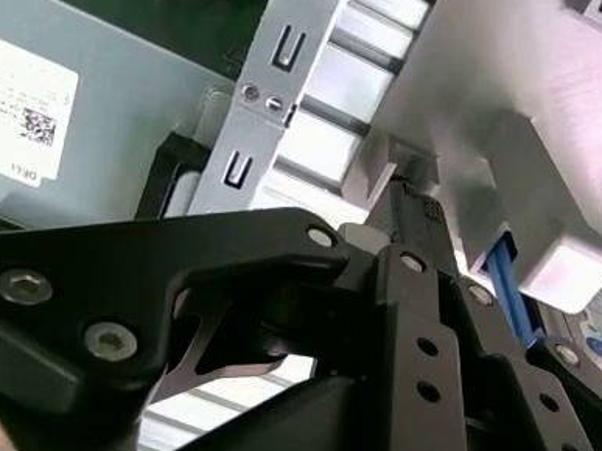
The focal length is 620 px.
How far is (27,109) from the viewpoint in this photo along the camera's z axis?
0.634 ft

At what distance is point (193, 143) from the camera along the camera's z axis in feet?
0.620

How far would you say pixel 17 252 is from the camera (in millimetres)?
82

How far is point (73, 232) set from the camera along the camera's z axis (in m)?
0.087

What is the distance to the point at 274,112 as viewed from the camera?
0.551 feet

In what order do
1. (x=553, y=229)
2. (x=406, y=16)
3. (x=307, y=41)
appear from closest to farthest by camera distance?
1. (x=307, y=41)
2. (x=553, y=229)
3. (x=406, y=16)

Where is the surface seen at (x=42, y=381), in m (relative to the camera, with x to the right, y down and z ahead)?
(-0.029, 0.018, 0.071)

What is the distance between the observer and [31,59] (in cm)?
18.6

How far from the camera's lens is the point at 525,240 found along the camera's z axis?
0.235 meters

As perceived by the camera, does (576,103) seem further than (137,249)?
Yes

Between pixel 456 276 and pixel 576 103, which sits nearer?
pixel 456 276

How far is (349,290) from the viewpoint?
113 mm

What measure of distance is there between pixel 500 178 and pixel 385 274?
21.3 centimetres

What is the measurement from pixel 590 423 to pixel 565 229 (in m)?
0.120

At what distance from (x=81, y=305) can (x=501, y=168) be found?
0.881 ft

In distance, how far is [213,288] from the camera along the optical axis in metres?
0.098

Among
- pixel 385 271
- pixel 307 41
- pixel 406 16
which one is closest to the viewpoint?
pixel 385 271

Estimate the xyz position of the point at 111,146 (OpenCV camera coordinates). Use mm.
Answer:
(-57, -24, 195)

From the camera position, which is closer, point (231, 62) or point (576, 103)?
point (231, 62)

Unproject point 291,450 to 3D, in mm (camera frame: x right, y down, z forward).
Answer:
(-1, 27, 73)

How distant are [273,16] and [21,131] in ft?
0.299

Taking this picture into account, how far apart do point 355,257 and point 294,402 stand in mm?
48

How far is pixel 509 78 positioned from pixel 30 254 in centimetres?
28.8
